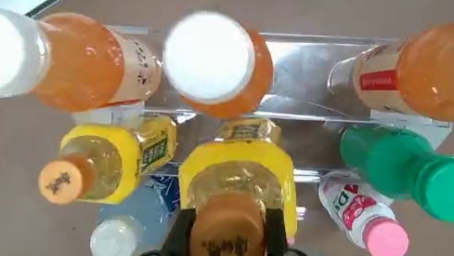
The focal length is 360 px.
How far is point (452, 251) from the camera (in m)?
0.539
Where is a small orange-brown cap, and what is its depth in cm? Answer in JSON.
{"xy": [227, 245], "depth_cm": 12.9}
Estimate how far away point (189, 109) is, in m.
0.352
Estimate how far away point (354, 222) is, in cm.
37.5
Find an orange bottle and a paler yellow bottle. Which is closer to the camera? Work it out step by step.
Orange bottle: at (81, 67), depth ≈ 21.1 cm
Paler yellow bottle: at (99, 166), depth ≈ 24.5 cm
Compare the depths: 21.1 < 24.5
Closer to the camera: orange bottle
